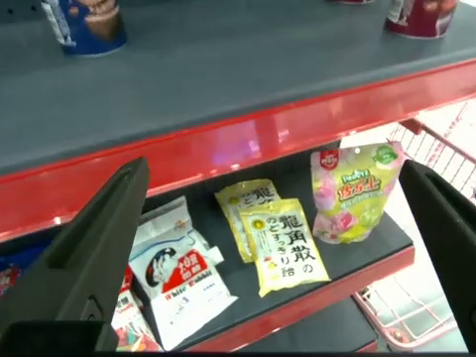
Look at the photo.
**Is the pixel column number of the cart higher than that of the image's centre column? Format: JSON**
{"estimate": "yes"}

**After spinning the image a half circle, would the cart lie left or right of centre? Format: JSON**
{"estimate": "left"}

